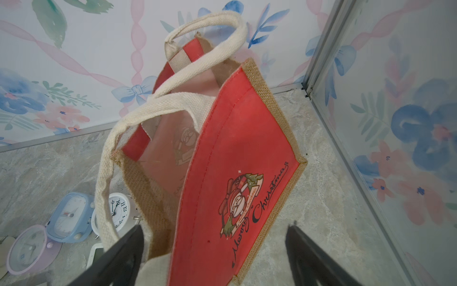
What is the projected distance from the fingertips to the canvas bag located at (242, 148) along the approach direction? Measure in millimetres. 120 mm
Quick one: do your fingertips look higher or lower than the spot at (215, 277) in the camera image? higher
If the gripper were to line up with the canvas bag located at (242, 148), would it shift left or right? right
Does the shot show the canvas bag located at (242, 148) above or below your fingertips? above
